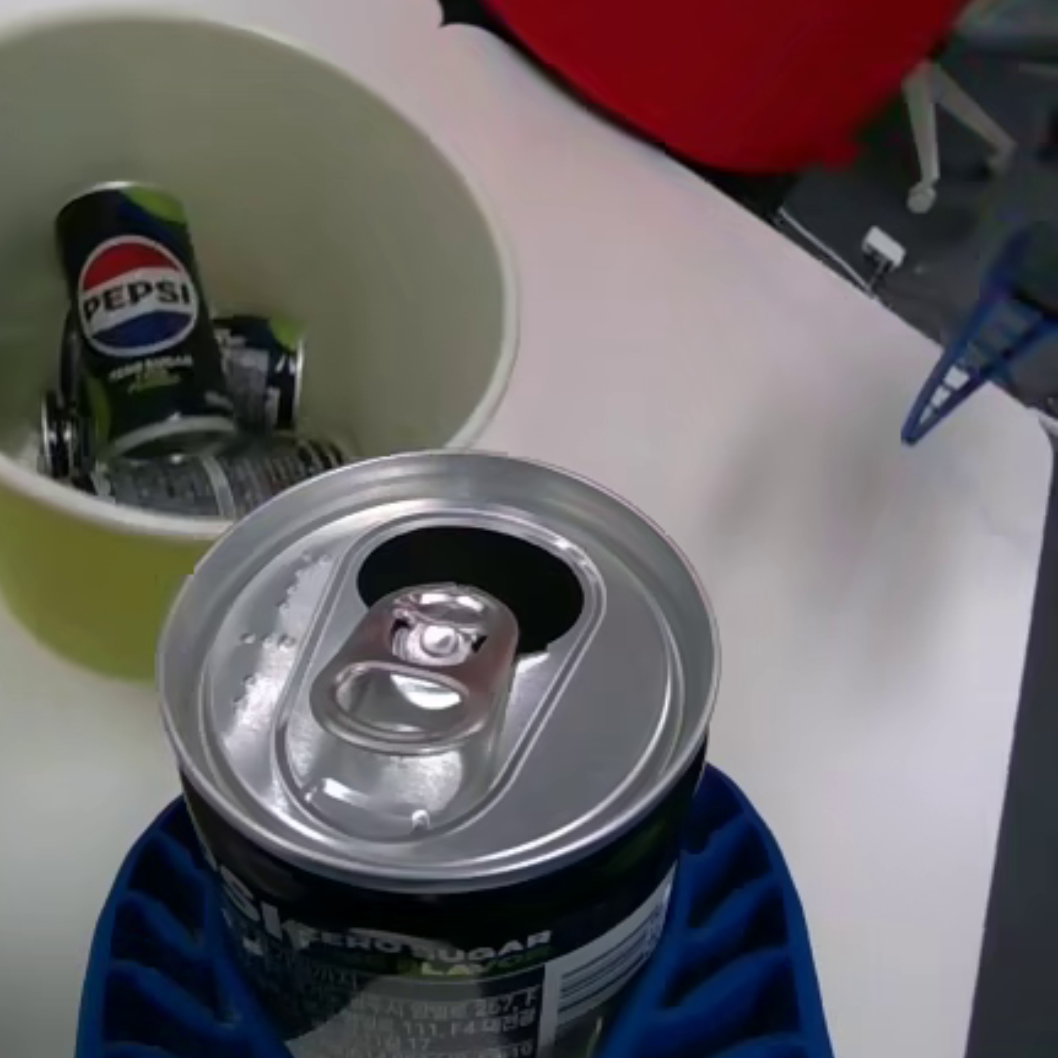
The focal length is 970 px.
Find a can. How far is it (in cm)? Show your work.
Pixel: (148, 344)
Edge pixels: (79, 330), (205, 306)
Size in pixels = sqrt((205 - 79)**2 + (330 - 306)**2) = 128 px
True size ~ 4.7 cm
Distance from the camera = focal length * true size / size in pixels = 970 * 4.7 / 128 = 35.6 cm
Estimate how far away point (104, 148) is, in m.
0.369
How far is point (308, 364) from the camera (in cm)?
45.2
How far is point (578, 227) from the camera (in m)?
0.697
